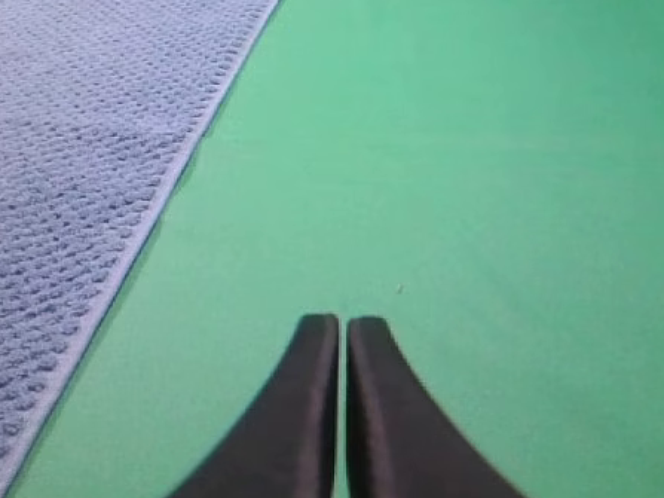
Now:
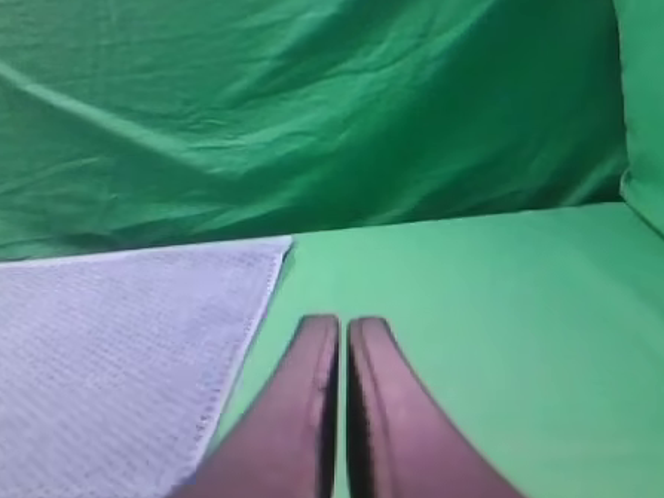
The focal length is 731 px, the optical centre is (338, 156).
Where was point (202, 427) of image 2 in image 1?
[216, 82]
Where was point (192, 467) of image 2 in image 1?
[206, 116]
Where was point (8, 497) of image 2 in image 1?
[14, 119]
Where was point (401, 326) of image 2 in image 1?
[434, 16]
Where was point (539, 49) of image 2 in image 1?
out of view
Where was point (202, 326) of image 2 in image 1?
out of view
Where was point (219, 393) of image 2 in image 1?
[235, 54]
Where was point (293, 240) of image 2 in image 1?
out of view
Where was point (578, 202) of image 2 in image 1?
out of view
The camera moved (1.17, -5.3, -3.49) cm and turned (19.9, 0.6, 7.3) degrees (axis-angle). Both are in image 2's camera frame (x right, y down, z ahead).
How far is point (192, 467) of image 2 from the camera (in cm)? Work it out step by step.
Match in image 1: (206, 116)
Lens distortion: small
Corrected for the turn = (206, 116) rotated by (-19.9, -0.6, -7.3) degrees = (204, 395)
Shift in y = 395 - 467 = -72 px
Pixels from centre = 395 - 156 = 239 px
Depth = (focal length * move down - pixels from centre * move ahead) / shift = (731 * (-5.3) - 239 * (-3.49)) / (-72) = (-3874.3 - (-834.11)) / (-72) = -3040.19 / (-72) = 42.2 cm
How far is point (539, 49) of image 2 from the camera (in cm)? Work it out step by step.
Match in image 1: out of view, so can't triangulate
Estimated depth ≈ 70.3 cm
